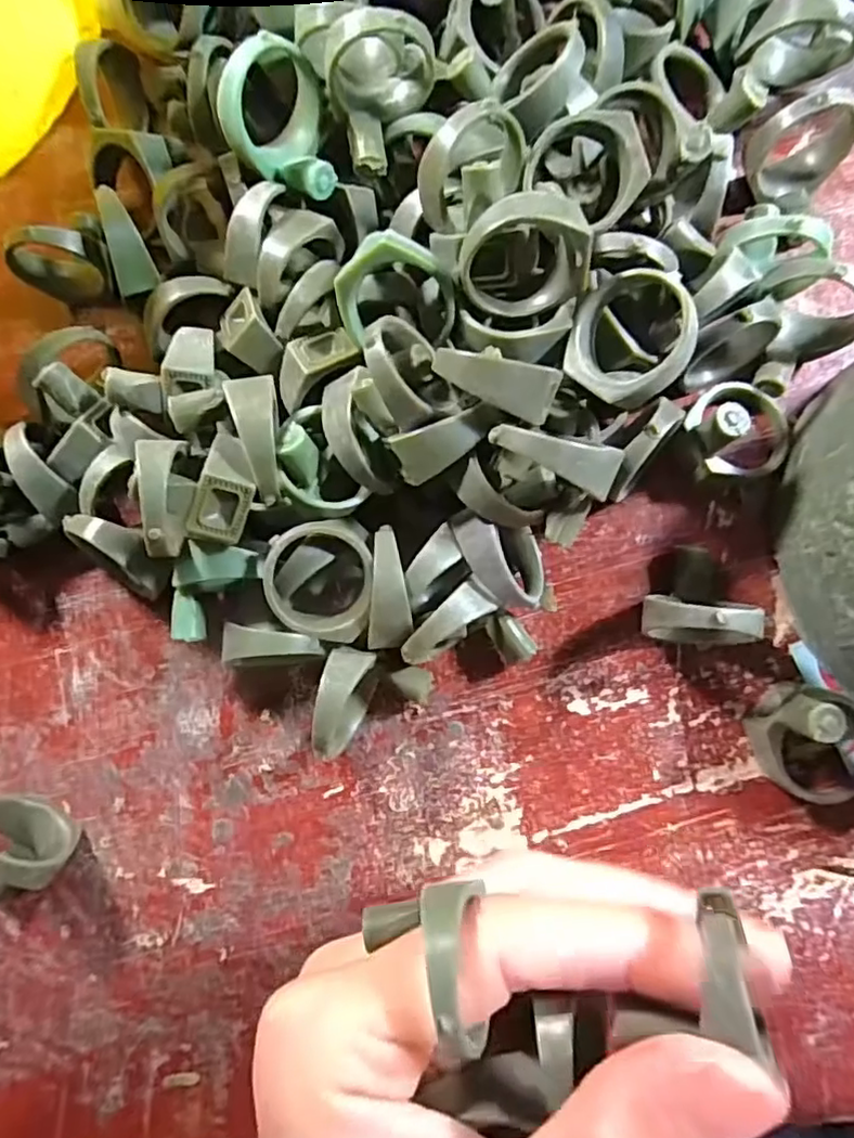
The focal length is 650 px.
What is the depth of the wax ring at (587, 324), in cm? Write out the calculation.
Edge pixels: (631, 269), (631, 409)
Actual span ≈ 3.0 cm
Apparent span = 409 − 269 = 140 px
Depth = focal length × actual span ÷ apparent span = 650 × 3.0 ÷ 140 = 13.9 cm
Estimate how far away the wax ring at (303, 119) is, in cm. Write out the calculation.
Edge pixels: (265, 31), (298, 191)
Actual span ≈ 3.9 cm
Apparent span = √((298 − 265)² + (191 − 31)²) = 163 px
Depth = focal length × actual span ÷ apparent span = 650 × 3.9 ÷ 163 = 15.6 cm
